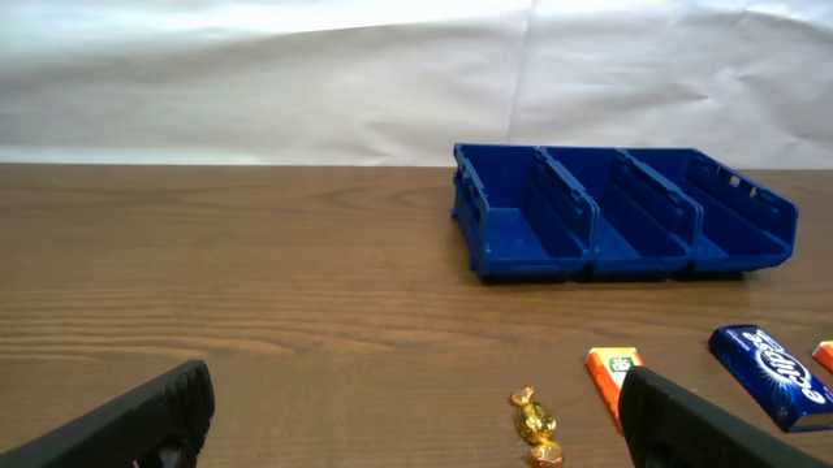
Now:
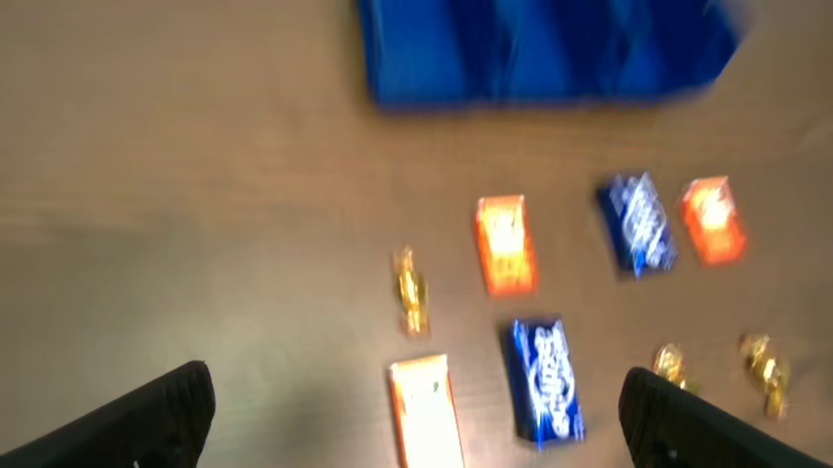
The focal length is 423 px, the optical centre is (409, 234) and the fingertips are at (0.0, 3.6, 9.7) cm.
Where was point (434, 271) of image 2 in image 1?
[556, 414]
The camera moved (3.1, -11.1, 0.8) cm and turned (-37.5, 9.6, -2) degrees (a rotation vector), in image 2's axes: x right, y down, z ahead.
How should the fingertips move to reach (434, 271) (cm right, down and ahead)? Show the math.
Same point in image 1: (556, 414)
Lens distortion: small
With the camera's turn undone = (556, 414) rotated by (37.5, -9.6, 2) degrees = (472, 127)
Shift in y = 127 - 271 = -144 px
Pixels from centre = 127 - 234 = -107 px
Depth = (focal length · move down - pixels from centre · move ahead) / shift = (423 · (-11.1) - (-107) · 0.8) / (-144) = (-4695.3 - (-85.6)) / (-144) = -4609.7 / (-144) = 32.0 cm
Right of the camera = (x - centre x) · depth / focal length = (434 - 409) · 32.0 / 423 = 1.9 cm
Down from the camera = (y - centre y) · depth / focal length = (271 - 234) · 32.0 / 423 = 2.8 cm
Offset = (right, down, depth) - fingertips = (1.9, 2.8, 32.0) - (0.0, 3.6, 9.7) = (1.9, -0.8, 22.3) cm
If I closed now, would that point be between the fingertips? no
